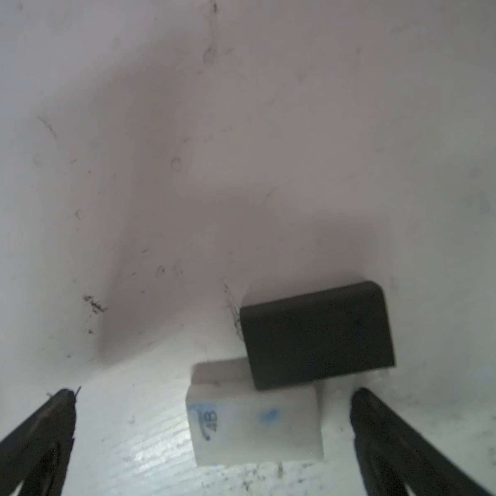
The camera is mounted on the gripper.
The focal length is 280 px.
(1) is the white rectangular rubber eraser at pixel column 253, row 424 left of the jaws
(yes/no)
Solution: No.
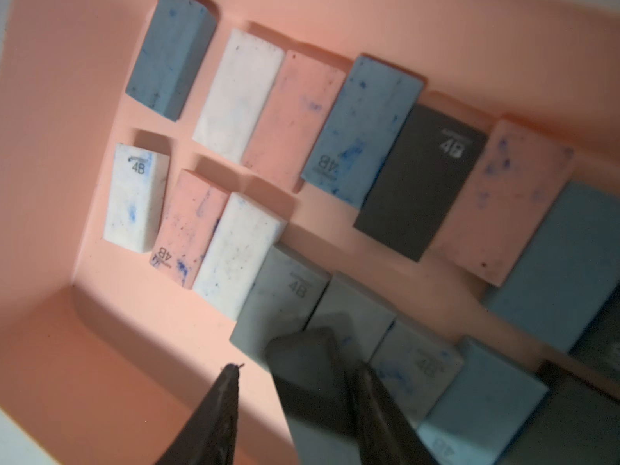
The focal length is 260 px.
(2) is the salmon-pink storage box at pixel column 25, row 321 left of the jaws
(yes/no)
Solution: Yes.
